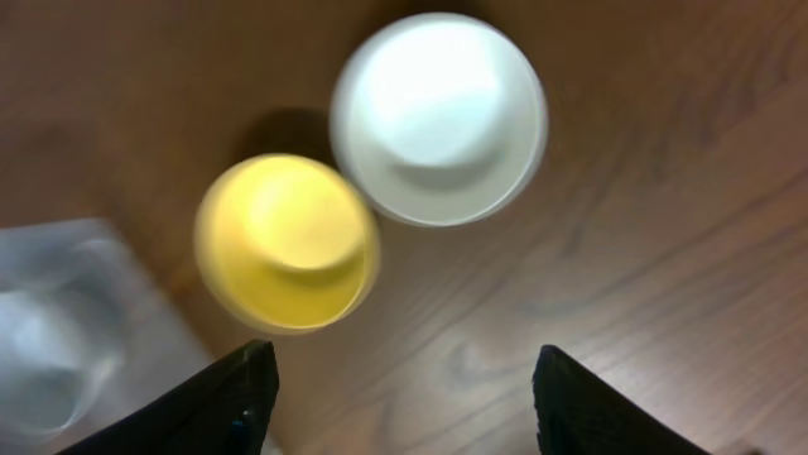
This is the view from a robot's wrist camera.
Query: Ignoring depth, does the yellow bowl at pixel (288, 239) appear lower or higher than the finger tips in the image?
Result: Higher.
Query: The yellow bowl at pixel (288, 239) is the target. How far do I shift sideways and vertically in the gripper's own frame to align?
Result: Left: 8.6 centimetres, down: 6.7 centimetres.
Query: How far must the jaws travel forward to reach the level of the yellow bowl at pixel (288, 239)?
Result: About 20.6 centimetres.
